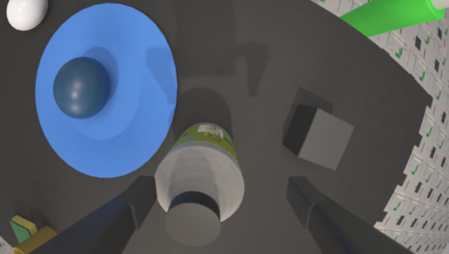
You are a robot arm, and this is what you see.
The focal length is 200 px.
Operator: What two moves in the plane perpendicular to the gripper's axis would put the TCP in line with the cube at x=317, y=136, in cm? A rough figure will do. Tell me briefly.
Robot: 9 centimetres right and 1 centimetre up in the tool frame.
Operator: offset fingertips→the ball at x=28, y=14, gripper frame, all three axes
Use cm. A rough figure will do. Answer in a sentence.
Robot: Shift 25 centimetres left, 17 centimetres up and 7 centimetres forward.
Operator: What planar nudge makes the fingers point straight at the cup, in cm? A rough figure will do. Answer in a sentence.
Robot: Go 32 centimetres left and 17 centimetres down.
Operator: Does the spot at x=292, y=100 appear on the right-hand side relative to the gripper?
Robot: yes
Operator: Quick one: lateral offset from the jaws to the sponge at x=23, y=228, in cm? A rough figure will do. Tell me briefly.
Robot: 39 centimetres left, roughly.
Operator: lateral offset of the ball at x=82, y=88 from the gripper fingers, in cm? A rough figure will do. Tell me briefly.
Robot: 13 centimetres left to line up with the ball at x=82, y=88.
Operator: Does the plate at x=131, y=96 appear on the left or right relative to the tool tip? Answer in a sentence.
Robot: The answer is left.
